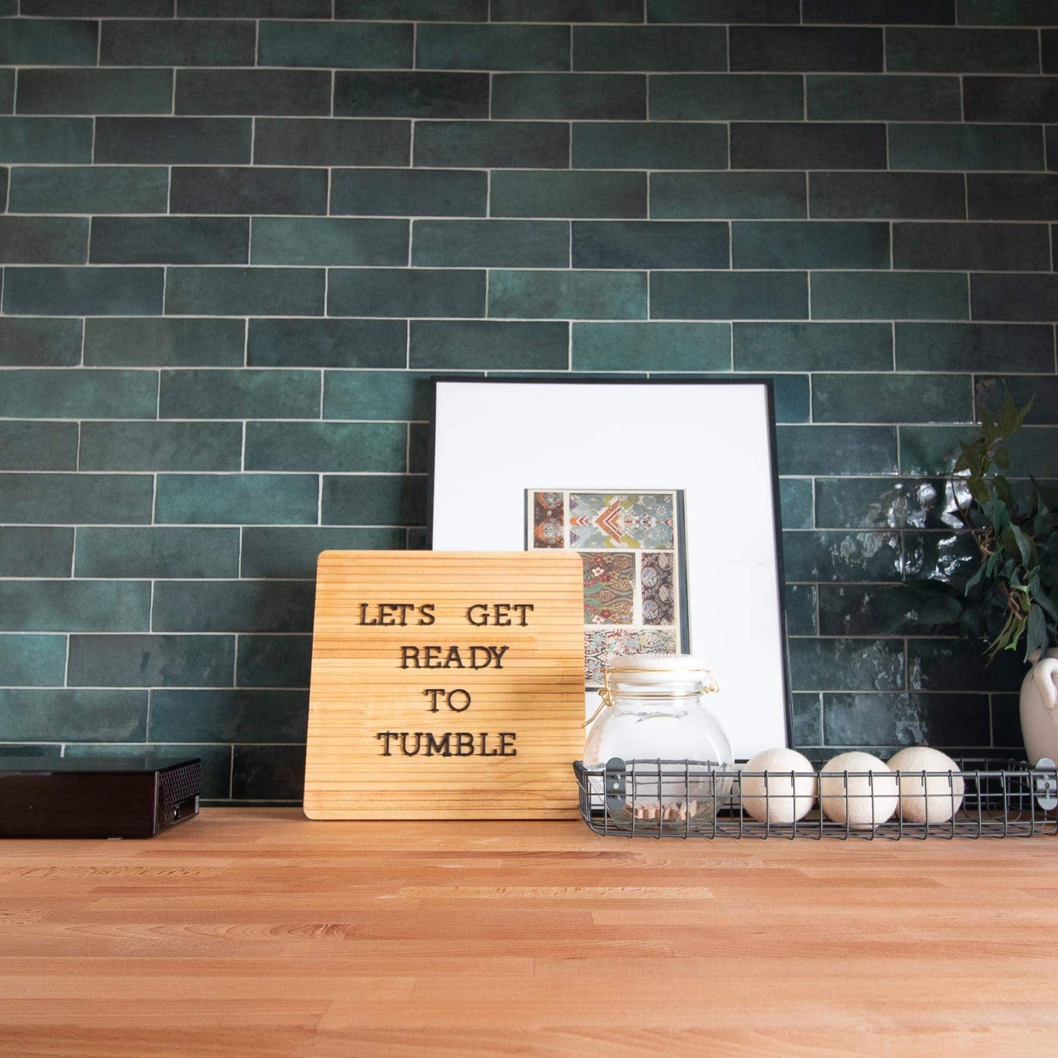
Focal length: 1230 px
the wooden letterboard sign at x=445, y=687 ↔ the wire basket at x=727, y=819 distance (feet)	1.0
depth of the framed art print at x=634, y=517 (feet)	4.3
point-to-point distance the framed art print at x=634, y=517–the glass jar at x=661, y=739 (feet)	0.9
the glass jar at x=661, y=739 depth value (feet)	3.6
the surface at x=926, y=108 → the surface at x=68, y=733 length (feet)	3.9
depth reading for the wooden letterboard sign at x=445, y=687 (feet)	4.0
